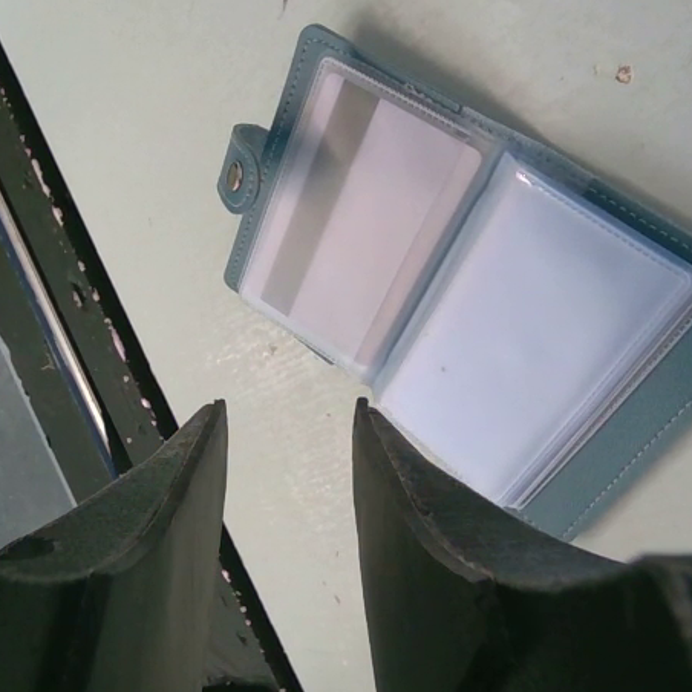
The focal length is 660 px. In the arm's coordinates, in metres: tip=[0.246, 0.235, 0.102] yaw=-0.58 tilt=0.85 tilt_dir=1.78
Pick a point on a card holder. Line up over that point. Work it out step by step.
Card holder: at (544, 326)
Going straight down, the gripper lands at: (448, 332)
Offset right in the image ≈ 0.028 m
Offset up in the image ≈ 0.008 m
Image right, in the arm's axes = (cos(yaw), sin(yaw)) = (cos(-0.58), sin(-0.58)) = (0.836, -0.548)
Image up, in the arm's axes = (-sin(yaw), cos(yaw)) = (0.548, 0.836)
Move = offset right · image right + offset up · image up = 0.028 · (0.836, -0.548) + 0.008 · (0.548, 0.836) = (0.028, -0.009) m
New position = tip + move = (0.246, 0.235) + (0.028, -0.009) = (0.274, 0.226) m
Distance to move = √(0.028² + (-0.009)²) = 0.029 m
Already lined up (within 0.02 m)? 0.029 ≥ 0.02, so no
